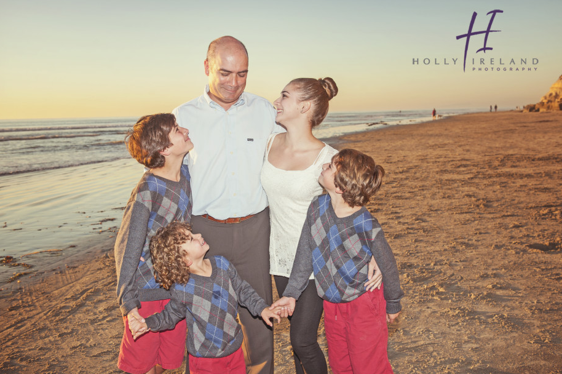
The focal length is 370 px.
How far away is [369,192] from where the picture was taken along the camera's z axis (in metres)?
2.47

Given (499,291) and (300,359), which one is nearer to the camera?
(300,359)

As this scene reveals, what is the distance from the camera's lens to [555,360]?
322cm

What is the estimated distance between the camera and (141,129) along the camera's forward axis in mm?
2644

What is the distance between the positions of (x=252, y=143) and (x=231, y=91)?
1.51ft

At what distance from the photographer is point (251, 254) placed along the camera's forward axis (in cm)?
313

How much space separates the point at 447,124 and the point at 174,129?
4150 centimetres

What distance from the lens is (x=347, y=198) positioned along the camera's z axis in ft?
8.14

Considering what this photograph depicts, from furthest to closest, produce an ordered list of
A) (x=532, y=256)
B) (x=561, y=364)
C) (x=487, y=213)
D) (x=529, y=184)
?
(x=529, y=184) > (x=487, y=213) > (x=532, y=256) > (x=561, y=364)

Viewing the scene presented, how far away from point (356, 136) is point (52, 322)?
25.7 metres

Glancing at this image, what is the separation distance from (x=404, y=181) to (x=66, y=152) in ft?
64.1

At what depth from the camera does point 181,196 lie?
9.15ft

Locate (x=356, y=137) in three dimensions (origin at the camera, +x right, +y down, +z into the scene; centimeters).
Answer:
(566, -372, 2752)

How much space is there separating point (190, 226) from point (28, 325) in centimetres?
317

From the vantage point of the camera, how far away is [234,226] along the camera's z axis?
3064 mm

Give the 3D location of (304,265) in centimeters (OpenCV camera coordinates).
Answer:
(17, 58, 274)

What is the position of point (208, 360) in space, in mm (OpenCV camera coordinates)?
(-475, 1145, 2465)

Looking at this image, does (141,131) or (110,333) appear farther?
(110,333)

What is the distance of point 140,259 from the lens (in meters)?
2.64

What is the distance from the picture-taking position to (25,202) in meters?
9.91

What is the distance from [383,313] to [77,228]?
7.09m

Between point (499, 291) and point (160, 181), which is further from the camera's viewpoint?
point (499, 291)

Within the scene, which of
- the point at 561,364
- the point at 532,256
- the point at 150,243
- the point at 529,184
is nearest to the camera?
the point at 150,243
